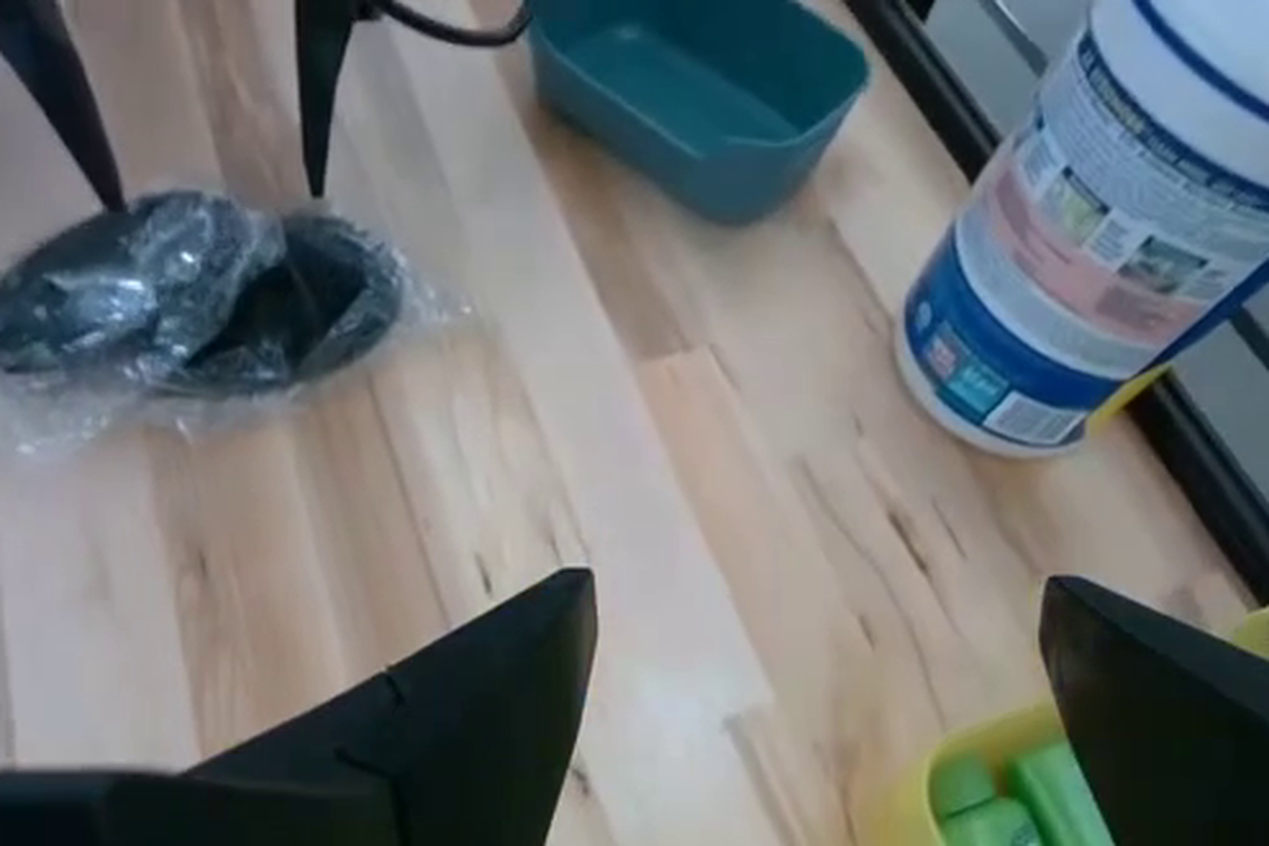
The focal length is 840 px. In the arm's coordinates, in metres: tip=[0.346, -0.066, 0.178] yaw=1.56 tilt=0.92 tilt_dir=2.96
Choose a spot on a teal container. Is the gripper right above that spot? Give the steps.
Teal container: at (708, 85)
Spot straight below the gripper: (638, 820)
Gap right in the picture ≈ 0.011 m
Gap up in the picture ≈ 0.362 m
Picture right, in the arm's axes = (cos(yaw), sin(yaw)) = (cos(1.56), sin(1.56)) = (0.011, 1.000)
Picture up, in the arm's axes = (-sin(yaw), cos(yaw)) = (-1.000, 0.011)
Move = gap right × picture right + gap up × picture up = 0.011 × (0.011, 1.000) + 0.362 × (-1.000, 0.011) = (-0.362, 0.015) m
New position = tip + move = (0.346, -0.066) + (-0.362, 0.015) = (-0.016, -0.051) m
Length of the move = √((-0.362)² + 0.015²) = 0.362 m
Lined up (within 0.02 m)? 0.362 ≥ 0.02, so no
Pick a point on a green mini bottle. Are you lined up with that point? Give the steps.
Green mini bottle: at (988, 831)
Spot straight below the gripper: (638, 820)
Gap right in the picture ≈ 0.114 m
Gap up in the picture ≈ -0.002 m
Picture right, in the arm's axes = (cos(yaw), sin(yaw)) = (cos(1.56), sin(1.56)) = (0.011, 1.000)
Picture up, in the arm's axes = (-sin(yaw), cos(yaw)) = (-1.000, 0.011)
Move = gap right × picture right + gap up × picture up = 0.114 × (0.011, 1.000) + (-0.002) × (-1.000, 0.011) = (0.003, 0.114) m
New position = tip + move = (0.346, -0.066) + (0.003, 0.114) = (0.349, 0.048) m
Length of the move = √(0.003² + 0.114²) = 0.114 m
Lined up (within 0.02 m)? 0.114 ≥ 0.02, so no
